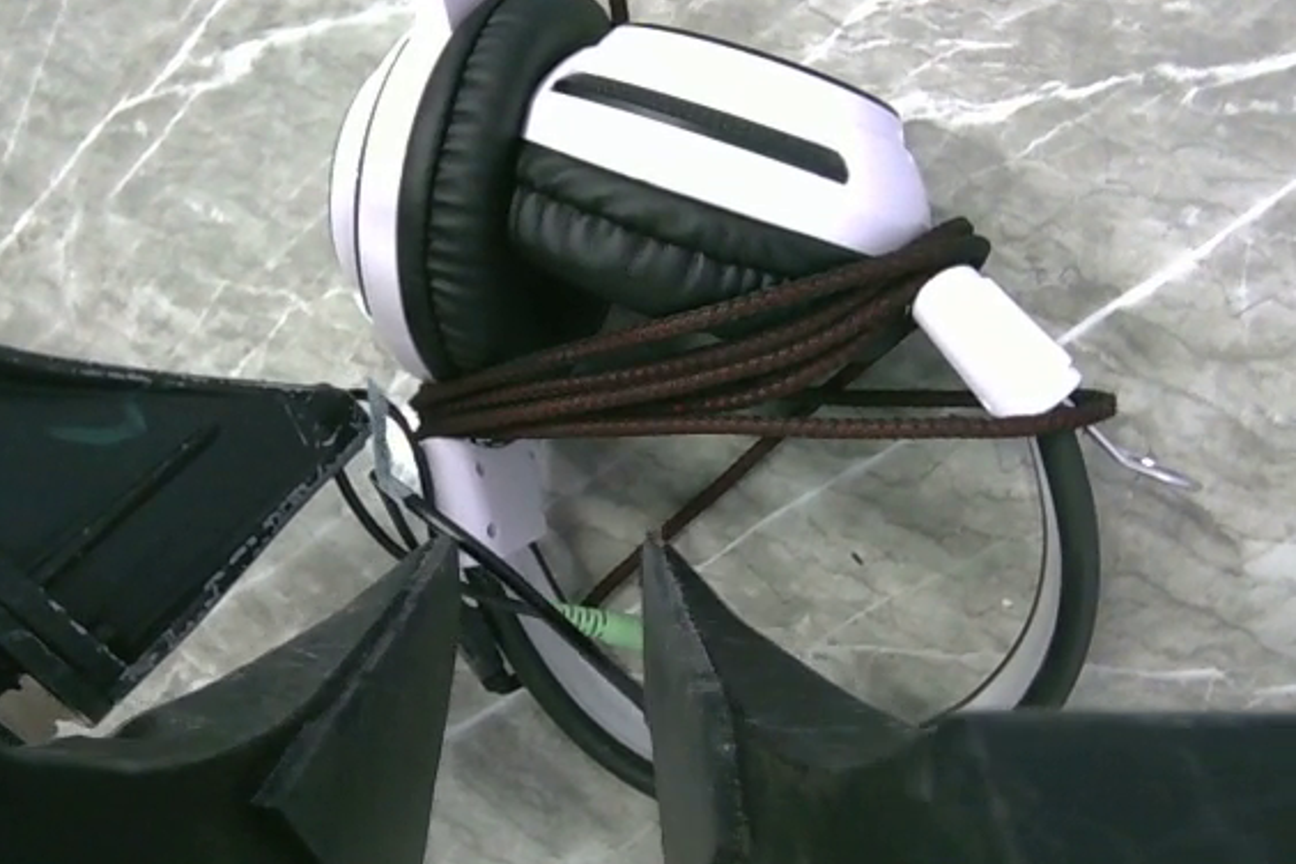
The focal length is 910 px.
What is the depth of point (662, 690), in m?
0.108
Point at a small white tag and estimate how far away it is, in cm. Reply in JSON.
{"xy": [998, 348], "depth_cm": 17.3}
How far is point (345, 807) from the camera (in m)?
0.080
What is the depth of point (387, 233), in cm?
19.5
